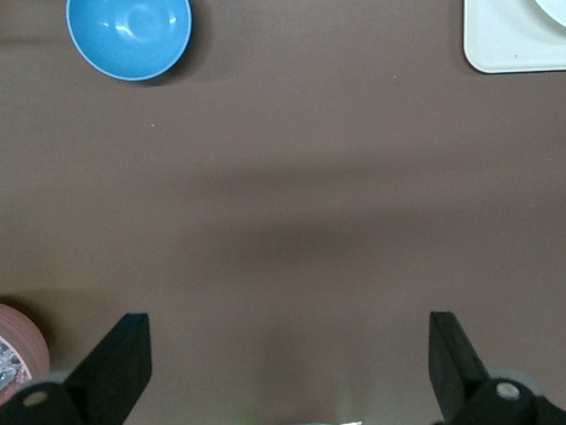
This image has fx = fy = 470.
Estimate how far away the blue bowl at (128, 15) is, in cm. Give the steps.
True size ~ 13.0 cm
Edges: (66, 16), (190, 16)
Apparent size = 190 - 66 = 124 px
Depth = focal length * true size / apparent size = 470 * 13.0 / 124 = 49.3 cm
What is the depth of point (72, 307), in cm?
62.3
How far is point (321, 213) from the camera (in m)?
0.60
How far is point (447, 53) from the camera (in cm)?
56.9
